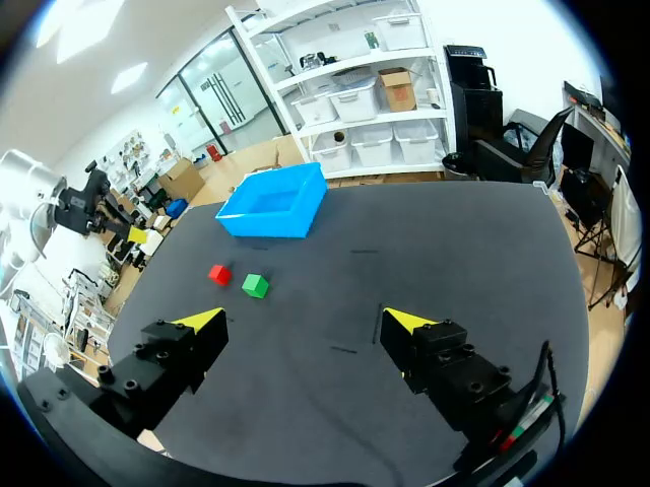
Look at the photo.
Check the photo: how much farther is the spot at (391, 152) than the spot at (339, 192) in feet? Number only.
2.9

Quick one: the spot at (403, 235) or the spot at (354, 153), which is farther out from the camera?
spot at (354, 153)

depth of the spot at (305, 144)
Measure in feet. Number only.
5.4

